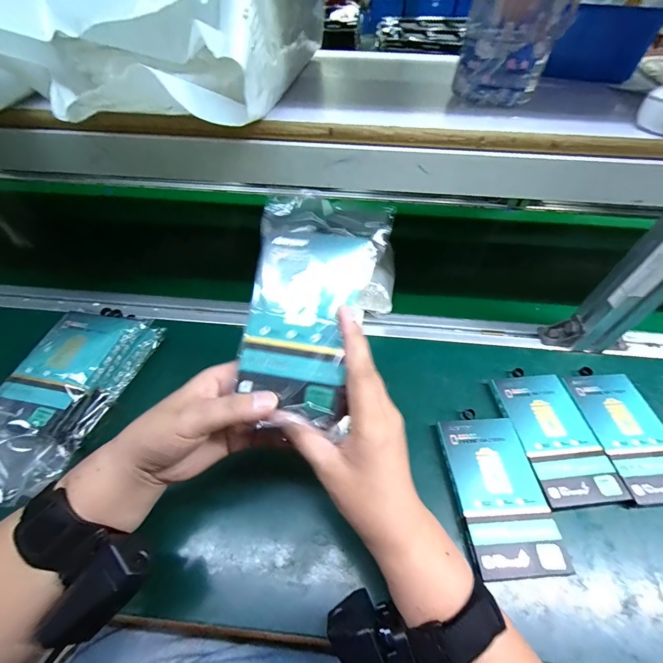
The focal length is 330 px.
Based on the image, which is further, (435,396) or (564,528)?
(435,396)

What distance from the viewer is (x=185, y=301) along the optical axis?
480 millimetres

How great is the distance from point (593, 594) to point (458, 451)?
142 mm

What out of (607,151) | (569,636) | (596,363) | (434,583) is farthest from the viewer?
(596,363)

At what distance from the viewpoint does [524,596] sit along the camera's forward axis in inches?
10.43

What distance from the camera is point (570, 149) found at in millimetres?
288

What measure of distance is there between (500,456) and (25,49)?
0.630 meters

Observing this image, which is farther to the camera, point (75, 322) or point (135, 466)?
point (75, 322)

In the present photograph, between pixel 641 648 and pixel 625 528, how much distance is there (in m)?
0.086

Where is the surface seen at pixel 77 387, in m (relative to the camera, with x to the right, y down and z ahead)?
(-0.242, 0.053, 0.311)

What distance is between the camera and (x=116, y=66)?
298 mm

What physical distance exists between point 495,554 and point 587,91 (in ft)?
1.666

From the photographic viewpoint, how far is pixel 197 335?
43.2 cm

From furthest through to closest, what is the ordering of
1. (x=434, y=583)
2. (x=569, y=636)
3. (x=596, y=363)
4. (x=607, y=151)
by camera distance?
(x=596, y=363)
(x=607, y=151)
(x=569, y=636)
(x=434, y=583)

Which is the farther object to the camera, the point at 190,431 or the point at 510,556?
the point at 510,556

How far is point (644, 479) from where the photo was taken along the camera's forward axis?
311 mm

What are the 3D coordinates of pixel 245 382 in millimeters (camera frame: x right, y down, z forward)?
(-62, 37, 233)

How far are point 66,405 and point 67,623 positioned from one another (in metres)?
0.176

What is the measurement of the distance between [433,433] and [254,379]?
8.49 inches

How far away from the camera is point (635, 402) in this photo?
364mm

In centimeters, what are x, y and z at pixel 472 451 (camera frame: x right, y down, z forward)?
(14.0, 12.0, 32.4)

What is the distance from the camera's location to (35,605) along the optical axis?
0.212 meters

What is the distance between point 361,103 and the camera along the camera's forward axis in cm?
51.2
